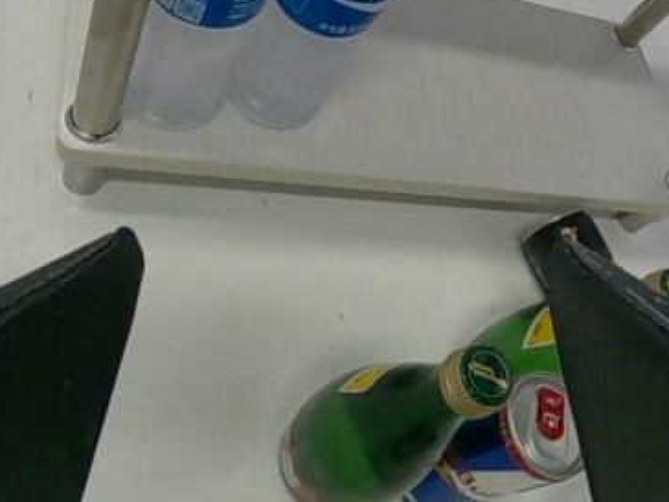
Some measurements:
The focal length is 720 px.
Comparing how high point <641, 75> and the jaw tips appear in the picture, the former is higher.
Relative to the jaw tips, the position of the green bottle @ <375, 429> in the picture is lower.
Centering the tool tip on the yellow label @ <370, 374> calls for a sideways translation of 0.5 cm to the right.
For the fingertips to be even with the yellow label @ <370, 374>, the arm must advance 6.7 cm.
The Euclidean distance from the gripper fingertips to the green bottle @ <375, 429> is 20.9 cm.
